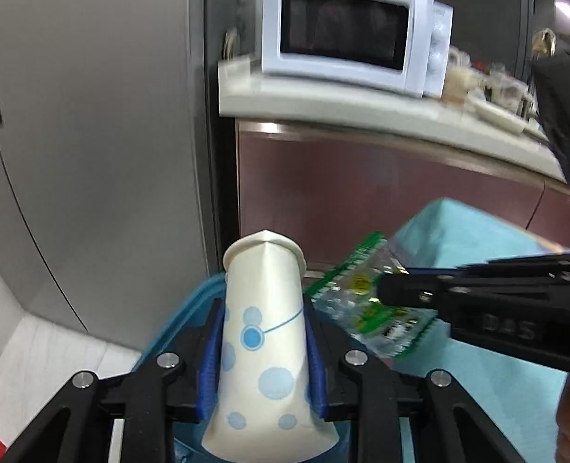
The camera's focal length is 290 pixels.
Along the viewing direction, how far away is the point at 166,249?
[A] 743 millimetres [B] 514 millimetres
B
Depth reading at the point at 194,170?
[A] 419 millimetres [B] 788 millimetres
A
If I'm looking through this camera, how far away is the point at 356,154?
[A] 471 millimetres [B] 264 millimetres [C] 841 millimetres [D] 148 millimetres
A
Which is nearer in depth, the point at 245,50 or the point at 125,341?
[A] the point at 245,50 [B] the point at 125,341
A
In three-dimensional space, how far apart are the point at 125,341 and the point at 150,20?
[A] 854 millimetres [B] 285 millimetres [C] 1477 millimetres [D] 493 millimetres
A
